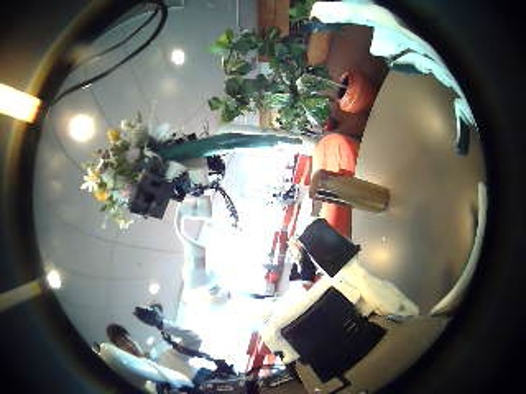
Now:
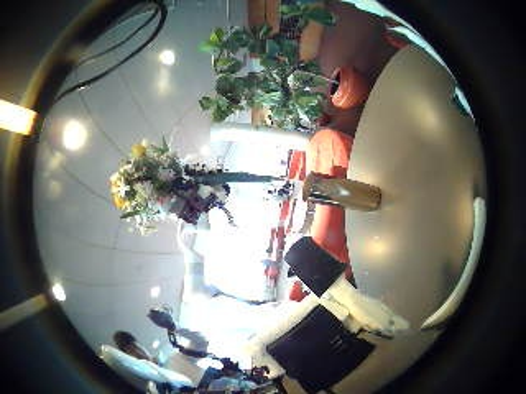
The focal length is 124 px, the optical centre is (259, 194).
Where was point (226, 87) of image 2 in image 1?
[235, 89]
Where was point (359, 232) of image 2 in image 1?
[365, 232]
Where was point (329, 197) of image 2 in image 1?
[337, 195]
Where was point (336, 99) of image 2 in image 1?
[343, 103]
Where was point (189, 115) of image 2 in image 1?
[198, 116]
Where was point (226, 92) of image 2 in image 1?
[235, 94]
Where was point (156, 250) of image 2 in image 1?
[158, 247]
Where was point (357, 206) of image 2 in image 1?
[365, 205]
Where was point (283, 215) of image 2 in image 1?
[286, 220]
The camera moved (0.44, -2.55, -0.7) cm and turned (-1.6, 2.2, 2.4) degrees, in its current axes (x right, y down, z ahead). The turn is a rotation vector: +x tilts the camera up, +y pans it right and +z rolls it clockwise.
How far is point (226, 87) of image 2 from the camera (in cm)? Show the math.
Same point in image 1: (235, 89)
Lens distortion: too large to triangulate
Depth ≈ 111.3 cm
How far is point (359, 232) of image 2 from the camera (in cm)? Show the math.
Same point in image 1: (365, 232)
Lens distortion: too large to triangulate
Depth ≈ 40.2 cm
